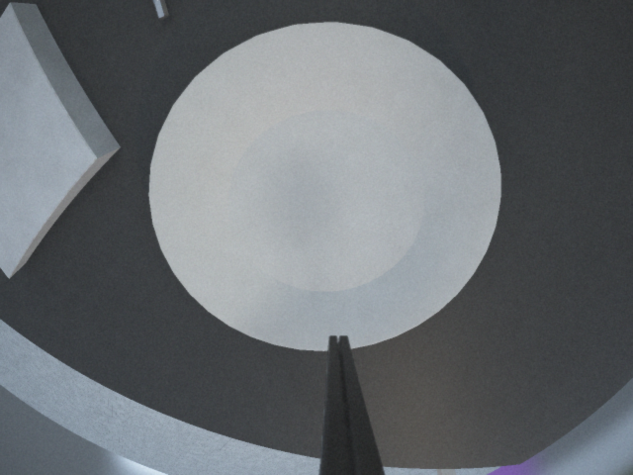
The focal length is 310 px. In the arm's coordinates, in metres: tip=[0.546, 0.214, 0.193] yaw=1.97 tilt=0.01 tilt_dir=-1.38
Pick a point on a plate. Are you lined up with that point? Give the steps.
Plate: pixel (324, 186)
Going straight down, the gripper lands at: (325, 212)
Error right in the image ≈ -0.001 m
Error up in the image ≈ 0.015 m
Image right, in the arm's axes = (cos(yaw), sin(yaw)) = (cos(1.97), sin(1.97)) = (-0.389, 0.921)
Image up, in the arm's axes = (-sin(yaw), cos(yaw)) = (-0.921, -0.389)
Move = error right × image right + error up × image up = -0.001 × (-0.389, 0.921) + 0.015 × (-0.921, -0.389) = (-0.013, -0.007) m
New position = tip + move = (0.546, 0.214) + (-0.013, -0.007) = (0.533, 0.207) m
Length of the move = √((-0.013)² + (-0.007)²) = 0.015 m
Lined up (within 0.02 m)? 0.015 < 0.02, so yes
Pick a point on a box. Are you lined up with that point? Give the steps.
Box: pixel (41, 135)
Going straight down, the gripper lands at: (325, 212)
Error right in the image ≈ -0.168 m
Error up in the image ≈ 0.059 m
Image right, in the arm's axes = (cos(yaw), sin(yaw)) = (cos(1.97), sin(1.97)) = (-0.389, 0.921)
Image up, in the arm's axes = (-sin(yaw), cos(yaw)) = (-0.921, -0.389)
Move = error right × image right + error up × image up = -0.168 × (-0.389, 0.921) + 0.059 × (-0.921, -0.389) = (0.011, -0.178) m
New position = tip + move = (0.546, 0.214) + (0.011, -0.178) = (0.557, 0.036) m
Length of the move = √(0.011² + (-0.178)²) = 0.178 m
Lined up (within 0.02 m)? 0.178 ≥ 0.02, so no
